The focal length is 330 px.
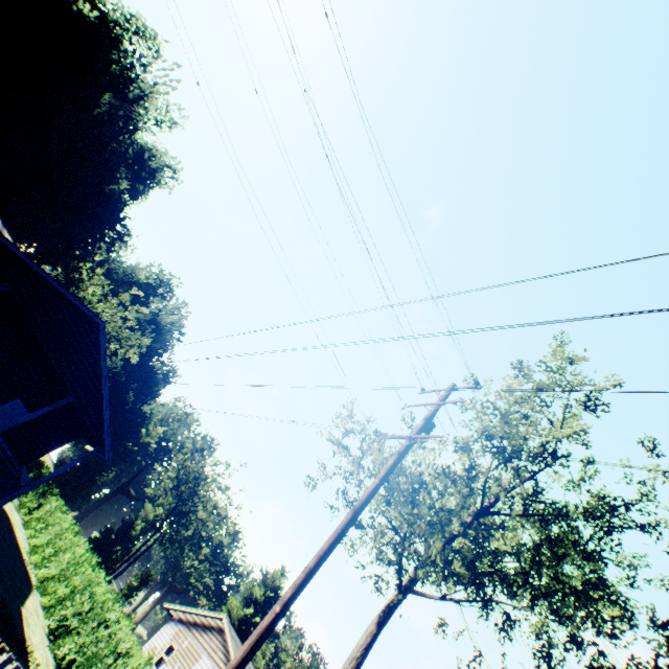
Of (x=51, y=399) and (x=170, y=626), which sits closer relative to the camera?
(x=51, y=399)

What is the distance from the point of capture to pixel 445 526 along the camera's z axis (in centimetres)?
1253

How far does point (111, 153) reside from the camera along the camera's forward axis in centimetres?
4088

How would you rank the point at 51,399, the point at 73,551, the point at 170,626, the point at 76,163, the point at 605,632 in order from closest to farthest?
the point at 605,632 < the point at 51,399 < the point at 73,551 < the point at 170,626 < the point at 76,163

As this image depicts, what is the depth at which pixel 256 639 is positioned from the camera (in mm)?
5281

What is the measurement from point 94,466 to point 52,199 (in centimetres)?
5646

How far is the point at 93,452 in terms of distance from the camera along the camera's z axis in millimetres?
14445

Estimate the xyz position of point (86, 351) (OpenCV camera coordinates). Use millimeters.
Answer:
(-10837, 753, 14602)

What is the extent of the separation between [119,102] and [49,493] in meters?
38.4

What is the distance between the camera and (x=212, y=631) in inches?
963

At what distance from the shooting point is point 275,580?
64312 millimetres

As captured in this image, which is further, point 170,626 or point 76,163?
point 76,163

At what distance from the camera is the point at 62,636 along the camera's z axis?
45.0 feet

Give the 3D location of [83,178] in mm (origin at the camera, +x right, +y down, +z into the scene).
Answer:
(-31941, -19855, 42500)

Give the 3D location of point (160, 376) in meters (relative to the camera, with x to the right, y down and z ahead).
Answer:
(-33.76, 8.21, 64.88)

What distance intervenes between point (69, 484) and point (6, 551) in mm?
67709

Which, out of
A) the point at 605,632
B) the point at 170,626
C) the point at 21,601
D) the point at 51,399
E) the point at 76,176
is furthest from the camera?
the point at 76,176

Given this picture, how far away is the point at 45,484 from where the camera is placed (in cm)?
3170

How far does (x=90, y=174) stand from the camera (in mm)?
39438

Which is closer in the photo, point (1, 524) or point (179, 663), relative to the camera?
point (1, 524)

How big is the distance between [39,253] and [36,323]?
50092 millimetres

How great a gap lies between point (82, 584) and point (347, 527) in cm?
1796

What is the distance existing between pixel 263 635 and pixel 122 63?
6046 centimetres
